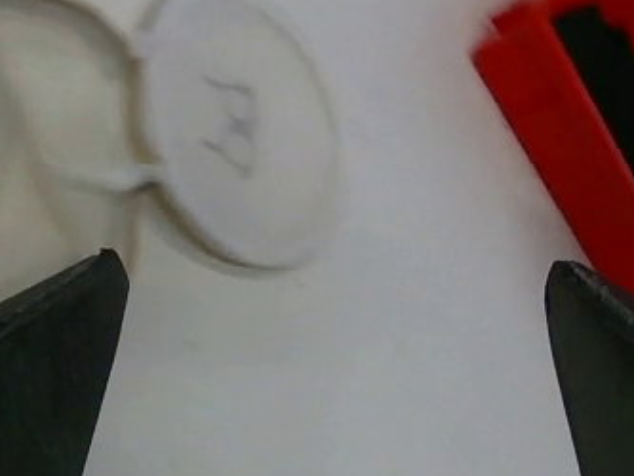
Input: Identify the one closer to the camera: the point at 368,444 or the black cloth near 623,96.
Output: point at 368,444
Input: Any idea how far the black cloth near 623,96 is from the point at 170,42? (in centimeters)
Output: 45.3
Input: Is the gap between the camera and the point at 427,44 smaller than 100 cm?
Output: Yes.
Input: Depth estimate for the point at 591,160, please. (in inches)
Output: 22.4
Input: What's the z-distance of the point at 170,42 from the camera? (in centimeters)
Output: 39.3
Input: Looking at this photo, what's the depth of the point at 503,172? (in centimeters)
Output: 58.3
